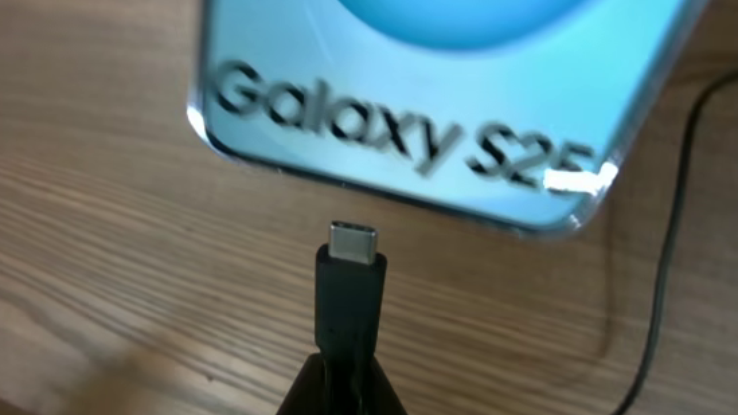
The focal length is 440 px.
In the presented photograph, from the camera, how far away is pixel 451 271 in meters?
0.270

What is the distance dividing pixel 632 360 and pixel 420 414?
0.416 feet

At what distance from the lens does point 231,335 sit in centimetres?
30.4

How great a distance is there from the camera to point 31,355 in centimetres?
34.6

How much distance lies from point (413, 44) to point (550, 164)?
0.090ft

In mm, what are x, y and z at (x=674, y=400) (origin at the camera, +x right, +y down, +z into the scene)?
(168, 107, 247)

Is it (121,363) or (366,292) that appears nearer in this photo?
(366,292)

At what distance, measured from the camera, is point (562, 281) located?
0.843ft

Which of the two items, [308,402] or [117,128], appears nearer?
[308,402]

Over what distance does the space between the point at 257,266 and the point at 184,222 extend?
0.214ft

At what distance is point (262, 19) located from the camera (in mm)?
64

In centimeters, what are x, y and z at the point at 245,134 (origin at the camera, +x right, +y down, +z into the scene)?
(-2.0, -1.2, 7.1)

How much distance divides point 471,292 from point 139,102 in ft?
0.887

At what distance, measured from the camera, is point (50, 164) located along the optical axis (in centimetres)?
33.4

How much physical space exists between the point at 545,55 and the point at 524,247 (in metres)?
0.213

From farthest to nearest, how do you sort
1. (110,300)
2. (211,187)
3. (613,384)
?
1. (110,300)
2. (211,187)
3. (613,384)

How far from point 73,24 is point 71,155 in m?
0.101

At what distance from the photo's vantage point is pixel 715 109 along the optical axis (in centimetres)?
23.9

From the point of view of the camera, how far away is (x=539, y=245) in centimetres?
25.9

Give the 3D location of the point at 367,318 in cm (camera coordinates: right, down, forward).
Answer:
(0.0, 2.1, 8.3)

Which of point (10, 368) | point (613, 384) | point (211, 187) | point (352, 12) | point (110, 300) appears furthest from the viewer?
point (10, 368)

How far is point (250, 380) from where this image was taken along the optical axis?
303 mm

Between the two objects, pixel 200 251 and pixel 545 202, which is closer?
pixel 545 202
